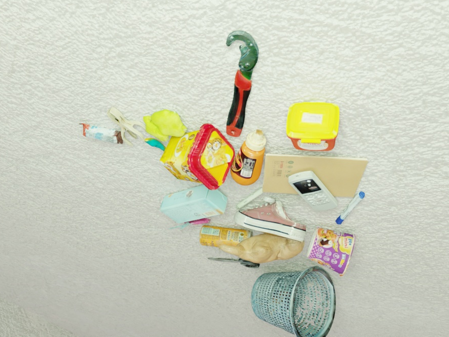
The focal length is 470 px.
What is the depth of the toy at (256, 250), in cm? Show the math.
Edges: (230, 253), (303, 242)
True size ≈ 19.5 cm
Apparent size = √((303 - 230)² + (253 - 242)²) = 74 px
Distance from the camera = focal length · true size / apparent size = 470 · 19.5 / 74 = 123.9 cm
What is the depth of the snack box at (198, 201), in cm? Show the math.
Edges: (160, 210), (226, 196)
True size ≈ 17.7 cm
Apparent size = √((226 - 160)² + (210 - 196)²) = 67 px
Distance from the camera = focal length · true size / apparent size = 470 · 17.7 / 67 = 124.2 cm
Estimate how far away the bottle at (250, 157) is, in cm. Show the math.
Edges: (257, 129), (245, 185)
True size ≈ 12.1 cm
Apparent size = √((257 - 245)² + (185 - 129)²) = 57 px
Distance from the camera = focal length · true size / apparent size = 470 · 12.1 / 57 = 99.8 cm
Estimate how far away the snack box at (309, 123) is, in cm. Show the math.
Edges: (286, 126), (339, 126)
True size ≈ 9.8 cm
Apparent size = 339 - 286 = 53 px
Distance from the camera = focal length · true size / apparent size = 470 · 9.8 / 53 = 86.9 cm
